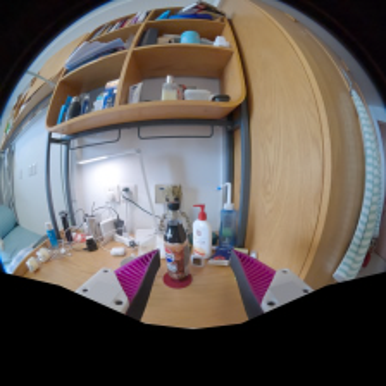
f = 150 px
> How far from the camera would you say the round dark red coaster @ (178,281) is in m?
0.388 m
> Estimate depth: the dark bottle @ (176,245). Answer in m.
0.358 m
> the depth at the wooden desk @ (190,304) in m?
0.302 m
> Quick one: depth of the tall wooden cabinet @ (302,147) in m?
0.249 m
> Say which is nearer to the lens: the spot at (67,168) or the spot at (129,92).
the spot at (129,92)
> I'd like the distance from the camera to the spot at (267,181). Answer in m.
0.404 m
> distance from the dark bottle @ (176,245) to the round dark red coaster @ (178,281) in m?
0.135 m
